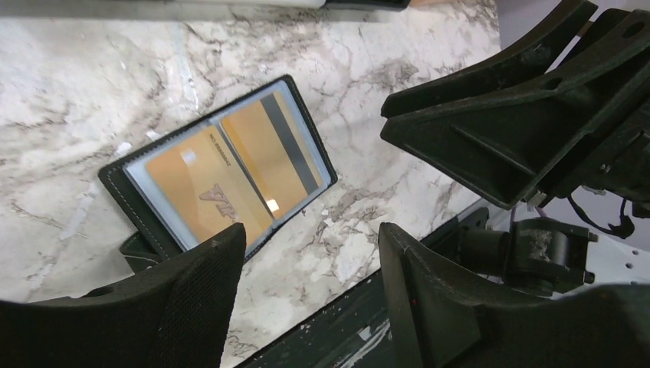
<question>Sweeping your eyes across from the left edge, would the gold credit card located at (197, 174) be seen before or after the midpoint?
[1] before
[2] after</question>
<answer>[1] before</answer>
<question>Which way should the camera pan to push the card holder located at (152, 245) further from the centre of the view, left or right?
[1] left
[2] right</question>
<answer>[2] right</answer>
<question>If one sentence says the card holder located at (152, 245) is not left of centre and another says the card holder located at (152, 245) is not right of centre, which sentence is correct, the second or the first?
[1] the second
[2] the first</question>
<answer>[1] the second</answer>
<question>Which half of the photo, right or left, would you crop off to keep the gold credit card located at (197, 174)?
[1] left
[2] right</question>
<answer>[2] right</answer>
